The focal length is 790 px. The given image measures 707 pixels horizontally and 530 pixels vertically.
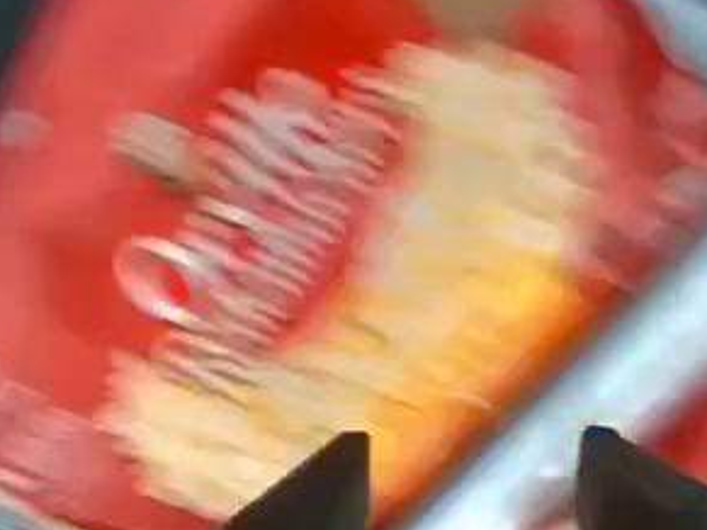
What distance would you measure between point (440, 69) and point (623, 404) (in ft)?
0.44

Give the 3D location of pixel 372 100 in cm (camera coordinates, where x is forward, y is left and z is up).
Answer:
(14.2, -0.4, 2.9)

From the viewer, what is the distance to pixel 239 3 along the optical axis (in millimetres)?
148

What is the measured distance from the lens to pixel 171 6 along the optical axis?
0.15 m

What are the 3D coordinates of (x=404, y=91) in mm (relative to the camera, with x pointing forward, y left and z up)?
(141, -9, 30)

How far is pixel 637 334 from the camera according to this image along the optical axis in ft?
0.75

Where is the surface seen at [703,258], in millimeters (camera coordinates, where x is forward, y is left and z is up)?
(222, -101, 2)

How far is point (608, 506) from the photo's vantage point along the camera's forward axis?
8.7 centimetres

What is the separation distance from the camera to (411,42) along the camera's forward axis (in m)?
0.14

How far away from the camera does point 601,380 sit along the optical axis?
0.23 meters

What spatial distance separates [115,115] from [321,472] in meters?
0.09

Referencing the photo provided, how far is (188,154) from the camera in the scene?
150 millimetres

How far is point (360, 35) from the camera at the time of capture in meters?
0.14

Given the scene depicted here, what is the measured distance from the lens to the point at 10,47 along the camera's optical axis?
202 millimetres
